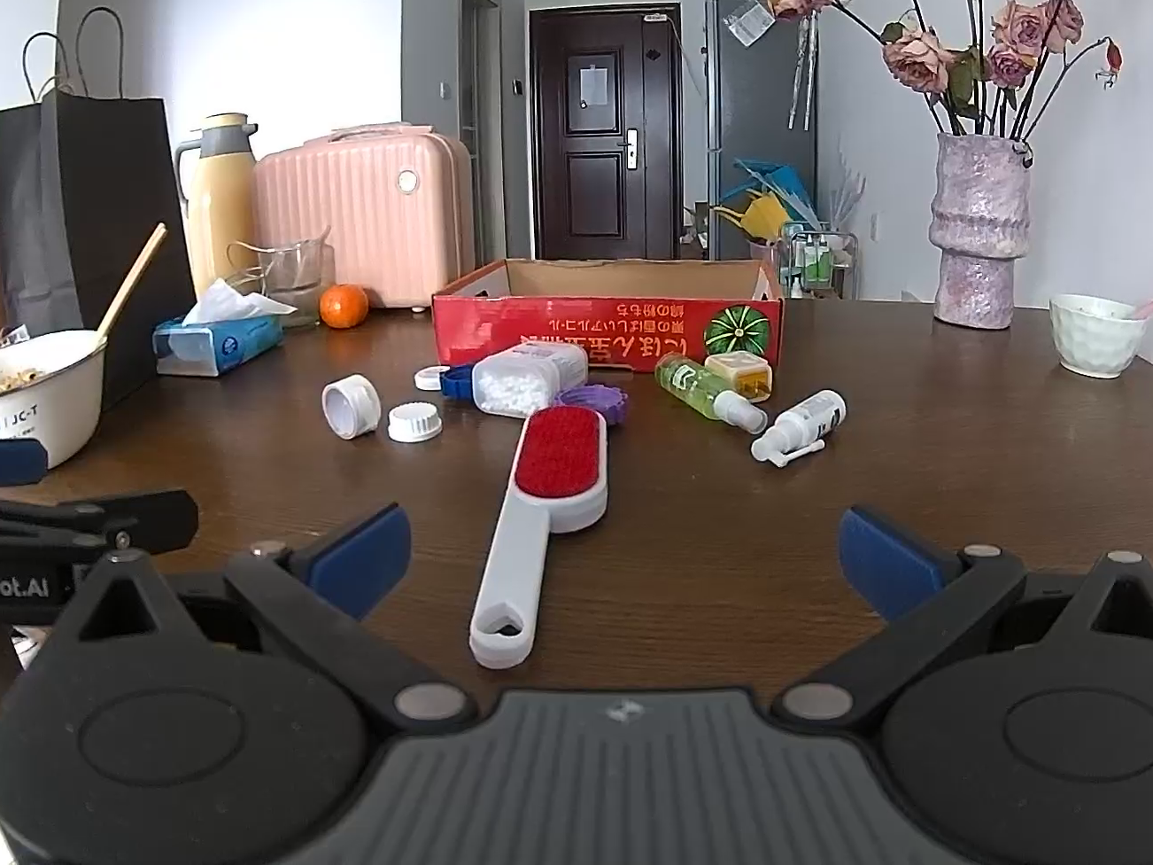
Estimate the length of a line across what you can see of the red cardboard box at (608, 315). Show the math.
Physical span ~ 32.1 cm
Opposite edges: (433, 314), (781, 316)
Apparent span = sqrt((781 - 433)**2 + (316 - 314)**2) = 348 px
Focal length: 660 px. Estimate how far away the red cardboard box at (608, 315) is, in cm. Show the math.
Distance from the camera = focal length * physical span / apparent span = 660 * 32.1 / 348 = 60.9 cm
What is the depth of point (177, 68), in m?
2.85
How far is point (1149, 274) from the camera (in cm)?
61.3
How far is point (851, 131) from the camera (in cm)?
235.7
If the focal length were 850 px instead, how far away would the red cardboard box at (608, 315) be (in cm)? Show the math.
Distance from the camera = focal length * physical span / apparent span = 850 * 32.1 / 348 = 78.4 cm
